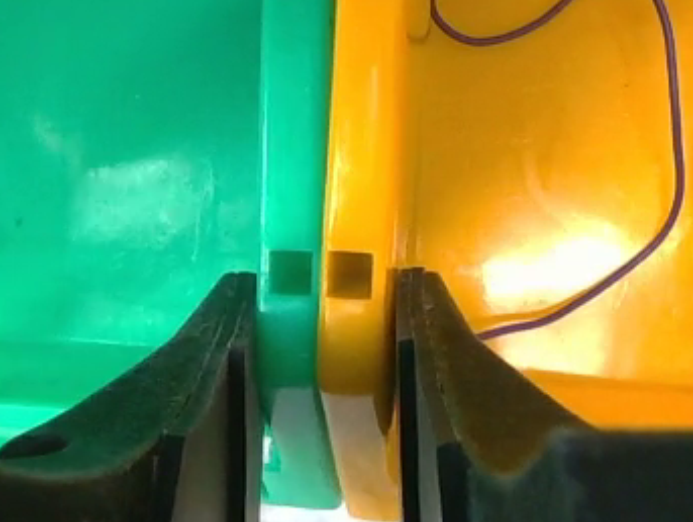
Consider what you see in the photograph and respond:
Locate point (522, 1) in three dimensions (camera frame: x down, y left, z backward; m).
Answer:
(-0.067, -0.045, -0.197)

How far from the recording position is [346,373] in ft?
0.389

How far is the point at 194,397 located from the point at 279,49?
2.23 inches

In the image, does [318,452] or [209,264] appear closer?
[318,452]

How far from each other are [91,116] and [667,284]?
16.0 centimetres

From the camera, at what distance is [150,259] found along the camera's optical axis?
0.216m

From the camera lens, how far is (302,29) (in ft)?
0.387

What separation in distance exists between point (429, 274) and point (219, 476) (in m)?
0.062

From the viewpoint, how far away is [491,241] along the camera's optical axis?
0.202 metres

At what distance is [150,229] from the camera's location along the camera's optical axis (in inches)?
8.57

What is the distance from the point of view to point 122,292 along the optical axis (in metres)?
0.217

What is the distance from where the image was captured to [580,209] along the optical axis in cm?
19.9

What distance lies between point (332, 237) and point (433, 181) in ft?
0.300

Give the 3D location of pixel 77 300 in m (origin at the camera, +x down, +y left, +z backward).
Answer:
(0.010, 0.073, -0.219)

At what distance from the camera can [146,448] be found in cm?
7.2

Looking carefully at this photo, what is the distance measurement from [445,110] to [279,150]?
0.092 m

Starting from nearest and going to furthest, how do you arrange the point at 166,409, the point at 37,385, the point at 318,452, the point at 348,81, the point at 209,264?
the point at 166,409 < the point at 348,81 < the point at 318,452 < the point at 37,385 < the point at 209,264

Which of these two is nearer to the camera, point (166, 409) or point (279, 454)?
point (166, 409)

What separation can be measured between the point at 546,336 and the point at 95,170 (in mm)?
129

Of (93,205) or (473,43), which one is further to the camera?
(93,205)

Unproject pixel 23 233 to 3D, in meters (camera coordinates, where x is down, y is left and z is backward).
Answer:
(-0.008, 0.090, -0.223)

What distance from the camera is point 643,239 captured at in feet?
0.646

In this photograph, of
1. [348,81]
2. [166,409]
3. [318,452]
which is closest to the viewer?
[166,409]
